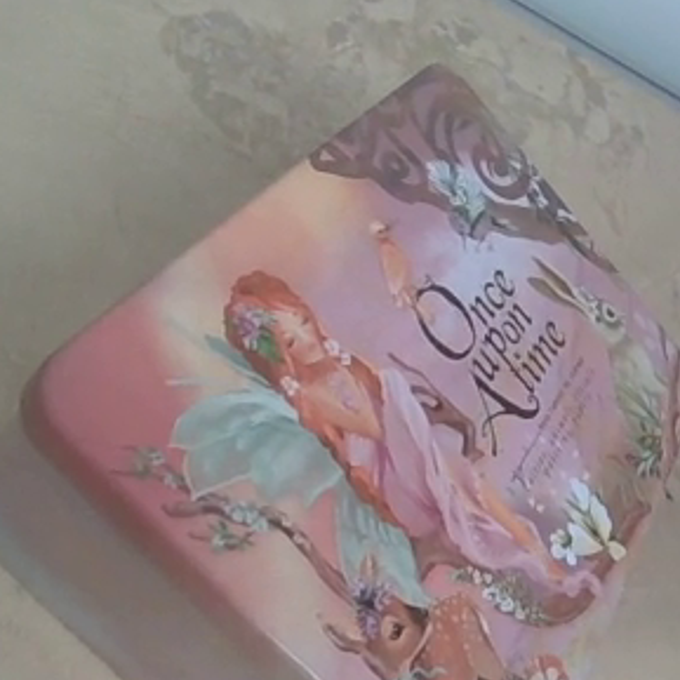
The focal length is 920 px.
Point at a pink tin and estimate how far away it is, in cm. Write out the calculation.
Position in the image: (335, 485)
Edges: (174, 264), (584, 673)
Apparent size = √((584 − 174)² + (673 − 264)²) = 579 px
True size ≈ 17.5 cm
Distance from the camera = focal length × true size / apparent size = 920 × 17.5 / 579 = 27.8 cm
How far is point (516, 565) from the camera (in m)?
0.29
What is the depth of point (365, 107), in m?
0.46
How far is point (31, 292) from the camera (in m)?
0.31
